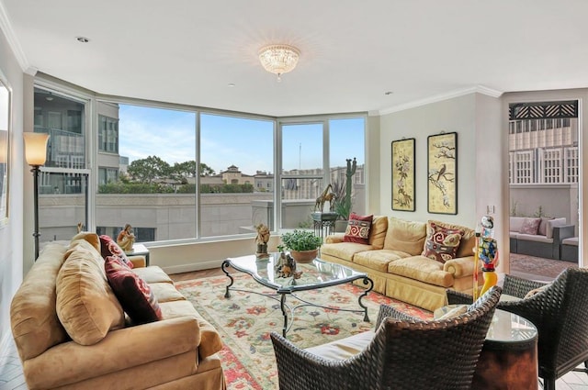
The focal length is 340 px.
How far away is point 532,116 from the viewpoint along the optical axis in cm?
484

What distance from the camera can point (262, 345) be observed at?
2.79 metres

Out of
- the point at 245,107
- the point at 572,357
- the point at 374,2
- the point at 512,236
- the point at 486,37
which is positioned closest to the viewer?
the point at 572,357

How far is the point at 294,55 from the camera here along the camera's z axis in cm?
308

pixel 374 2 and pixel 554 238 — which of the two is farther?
pixel 554 238

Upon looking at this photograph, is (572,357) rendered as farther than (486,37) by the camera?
No

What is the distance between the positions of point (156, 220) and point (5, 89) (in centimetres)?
286

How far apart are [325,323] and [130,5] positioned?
308 cm

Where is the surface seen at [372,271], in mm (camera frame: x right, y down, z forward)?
(968, 940, 4145)

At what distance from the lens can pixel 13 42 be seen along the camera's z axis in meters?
2.94

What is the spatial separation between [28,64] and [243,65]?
7.26 ft

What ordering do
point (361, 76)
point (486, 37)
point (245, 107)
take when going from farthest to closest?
1. point (245, 107)
2. point (361, 76)
3. point (486, 37)

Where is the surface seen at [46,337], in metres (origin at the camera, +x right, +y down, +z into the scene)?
(-1.11, 0.64, 1.51)

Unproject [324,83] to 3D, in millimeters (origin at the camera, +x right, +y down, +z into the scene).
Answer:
(383, -1394, 4184)

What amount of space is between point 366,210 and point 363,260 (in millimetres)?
1718

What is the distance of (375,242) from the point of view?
481cm

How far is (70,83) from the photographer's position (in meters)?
4.22

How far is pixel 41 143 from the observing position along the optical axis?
3133 millimetres

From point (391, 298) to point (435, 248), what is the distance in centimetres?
78

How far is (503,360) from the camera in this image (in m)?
1.46

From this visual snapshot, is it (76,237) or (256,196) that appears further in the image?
(256,196)

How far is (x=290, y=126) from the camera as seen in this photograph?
6.33 m

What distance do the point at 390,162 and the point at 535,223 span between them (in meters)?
3.30
